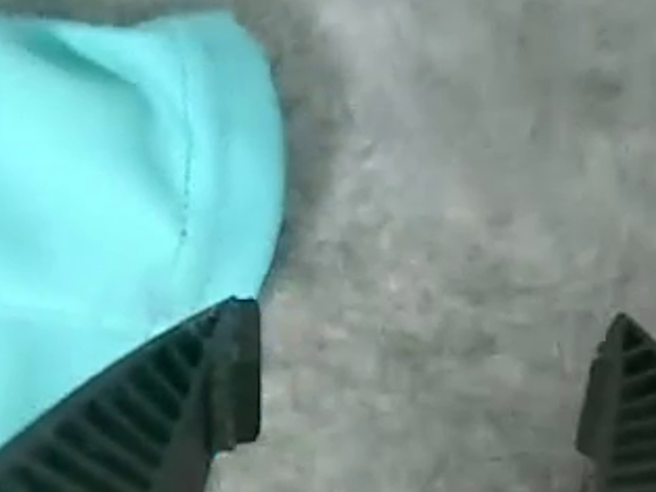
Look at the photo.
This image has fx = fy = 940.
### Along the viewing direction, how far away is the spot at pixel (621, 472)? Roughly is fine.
10 cm.

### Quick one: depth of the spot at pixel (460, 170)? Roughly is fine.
20 cm.

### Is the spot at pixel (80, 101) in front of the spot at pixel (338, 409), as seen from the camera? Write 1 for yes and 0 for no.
1

